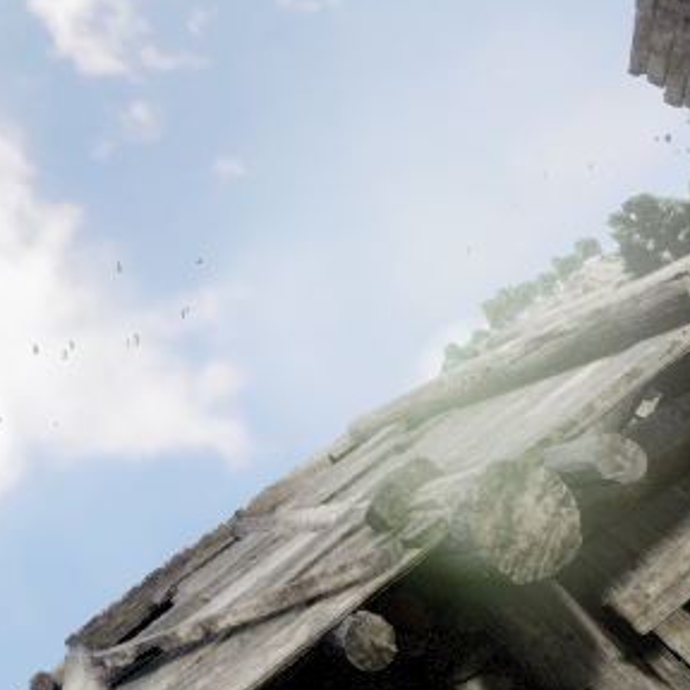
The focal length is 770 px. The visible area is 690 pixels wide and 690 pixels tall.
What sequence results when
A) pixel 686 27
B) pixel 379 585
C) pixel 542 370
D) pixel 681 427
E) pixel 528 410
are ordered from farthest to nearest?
pixel 686 27, pixel 542 370, pixel 528 410, pixel 681 427, pixel 379 585

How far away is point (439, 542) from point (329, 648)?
77 centimetres

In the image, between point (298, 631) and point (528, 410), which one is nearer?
point (298, 631)

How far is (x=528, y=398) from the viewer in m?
6.28

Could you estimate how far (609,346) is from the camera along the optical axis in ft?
19.3

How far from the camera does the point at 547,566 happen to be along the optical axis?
3.94 m

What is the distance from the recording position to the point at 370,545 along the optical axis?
476 cm

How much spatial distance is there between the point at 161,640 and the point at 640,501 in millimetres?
3172

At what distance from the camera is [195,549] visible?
9550 millimetres

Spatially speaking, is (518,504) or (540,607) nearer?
(518,504)

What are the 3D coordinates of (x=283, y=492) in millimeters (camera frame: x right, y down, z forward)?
(-863, 1879, 9928)

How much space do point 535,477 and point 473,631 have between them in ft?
3.22

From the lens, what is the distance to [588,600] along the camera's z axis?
4.72 m

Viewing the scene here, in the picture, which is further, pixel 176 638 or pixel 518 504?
pixel 176 638

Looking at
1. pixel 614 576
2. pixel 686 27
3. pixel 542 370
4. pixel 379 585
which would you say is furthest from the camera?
pixel 686 27

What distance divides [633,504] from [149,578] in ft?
20.3

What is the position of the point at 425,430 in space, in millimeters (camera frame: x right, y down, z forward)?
(682, 811, 7767)

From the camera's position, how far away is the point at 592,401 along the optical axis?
4.68 m

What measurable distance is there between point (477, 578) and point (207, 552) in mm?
6054

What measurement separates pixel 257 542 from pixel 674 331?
4.42m

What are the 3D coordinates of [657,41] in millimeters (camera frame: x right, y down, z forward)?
(5518, -5626, 15566)

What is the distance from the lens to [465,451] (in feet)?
19.3

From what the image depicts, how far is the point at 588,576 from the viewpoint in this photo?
4.82 m
